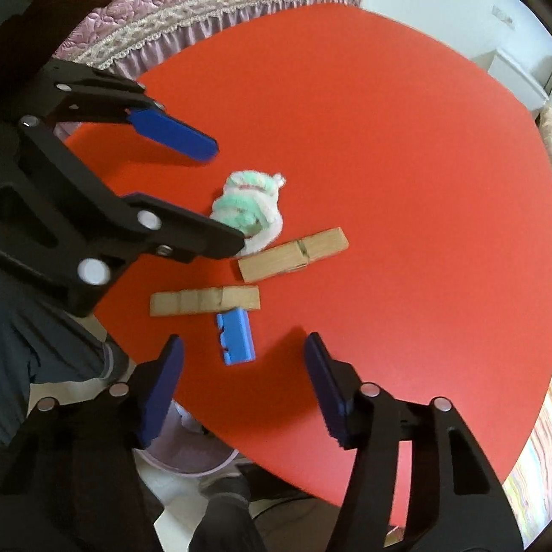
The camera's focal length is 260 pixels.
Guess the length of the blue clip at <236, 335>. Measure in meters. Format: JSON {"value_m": 0.026}
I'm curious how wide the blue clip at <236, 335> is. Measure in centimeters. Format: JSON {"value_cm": 1.6}
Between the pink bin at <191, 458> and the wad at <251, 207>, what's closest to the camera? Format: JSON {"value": "wad"}
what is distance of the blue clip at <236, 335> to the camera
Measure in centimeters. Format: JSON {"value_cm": 12.3}
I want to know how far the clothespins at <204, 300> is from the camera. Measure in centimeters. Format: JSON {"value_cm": 13.2}
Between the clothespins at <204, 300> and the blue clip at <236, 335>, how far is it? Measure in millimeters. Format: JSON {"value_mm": 25}
